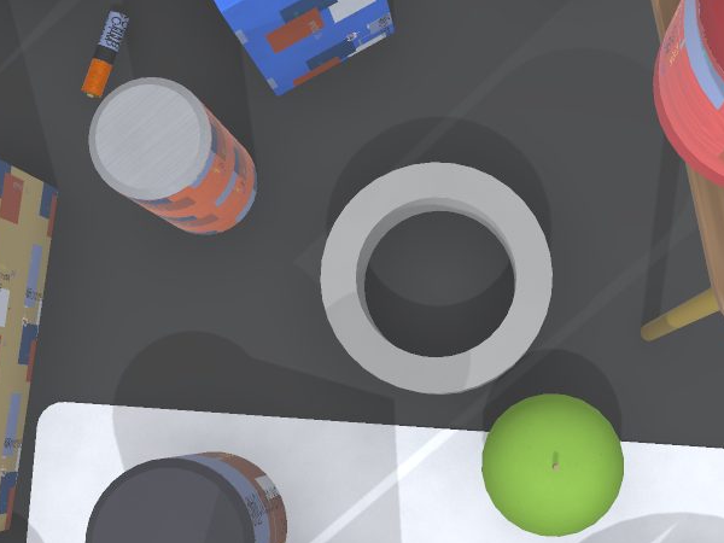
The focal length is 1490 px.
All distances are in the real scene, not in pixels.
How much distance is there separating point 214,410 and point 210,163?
16.2 centimetres

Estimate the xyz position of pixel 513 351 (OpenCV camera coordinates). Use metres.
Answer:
(0.071, 0.038, 0.697)

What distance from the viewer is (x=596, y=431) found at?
0.68 metres

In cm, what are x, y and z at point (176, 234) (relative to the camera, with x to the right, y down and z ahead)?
(-9.5, -1.9, 76.5)

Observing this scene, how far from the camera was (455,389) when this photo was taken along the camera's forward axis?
0.70m

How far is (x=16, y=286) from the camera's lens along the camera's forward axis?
0.72 meters

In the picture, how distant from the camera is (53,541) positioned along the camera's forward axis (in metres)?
0.75

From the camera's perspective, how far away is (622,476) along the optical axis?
694mm

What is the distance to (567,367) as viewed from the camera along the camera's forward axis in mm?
741

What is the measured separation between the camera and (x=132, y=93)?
635 mm

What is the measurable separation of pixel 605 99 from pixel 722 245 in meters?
0.33

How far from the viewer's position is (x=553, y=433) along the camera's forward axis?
67.9 cm

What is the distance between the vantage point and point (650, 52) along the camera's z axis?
29.63 inches

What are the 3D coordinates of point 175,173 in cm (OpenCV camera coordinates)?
(-7.9, -4.2, 63.0)

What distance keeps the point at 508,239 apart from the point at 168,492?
197 millimetres
